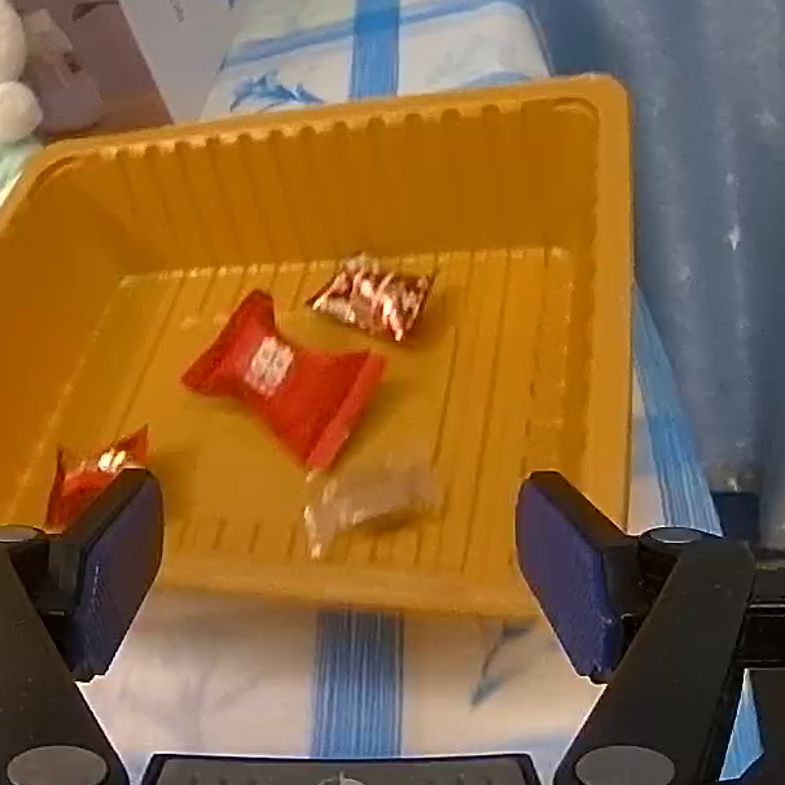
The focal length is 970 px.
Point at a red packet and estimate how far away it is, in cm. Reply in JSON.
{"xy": [310, 400], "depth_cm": 34.8}
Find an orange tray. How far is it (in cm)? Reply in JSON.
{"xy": [115, 259], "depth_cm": 45.7}
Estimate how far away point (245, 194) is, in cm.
42.1
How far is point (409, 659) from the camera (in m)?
0.289
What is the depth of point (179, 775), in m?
0.057
